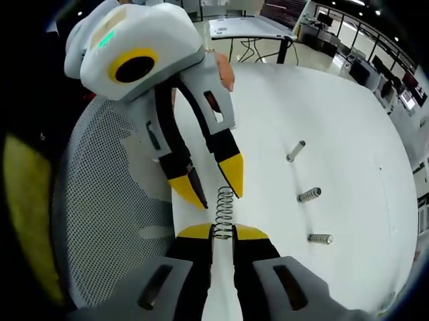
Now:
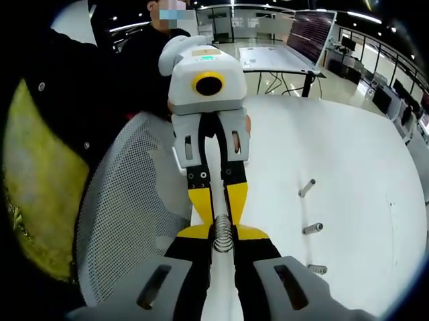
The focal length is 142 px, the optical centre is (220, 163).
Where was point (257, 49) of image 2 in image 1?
[228, 19]
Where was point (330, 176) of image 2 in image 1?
[317, 139]
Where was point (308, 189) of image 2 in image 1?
[296, 152]
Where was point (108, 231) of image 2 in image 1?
[85, 231]
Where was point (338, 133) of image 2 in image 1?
[319, 97]
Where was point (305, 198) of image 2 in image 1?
[294, 163]
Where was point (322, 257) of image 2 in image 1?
[322, 224]
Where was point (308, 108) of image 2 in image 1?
[285, 74]
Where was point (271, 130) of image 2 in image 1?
[248, 95]
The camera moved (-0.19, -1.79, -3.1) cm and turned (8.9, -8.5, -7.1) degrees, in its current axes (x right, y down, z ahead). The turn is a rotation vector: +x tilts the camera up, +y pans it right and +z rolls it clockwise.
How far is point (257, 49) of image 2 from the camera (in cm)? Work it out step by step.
In image 1: (228, 19)
Lens distortion: too large to triangulate
Depth ≈ 47.8 cm
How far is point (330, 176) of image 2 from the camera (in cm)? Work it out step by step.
In image 1: (317, 139)
Lens distortion: too large to triangulate
Depth ≈ 26.6 cm
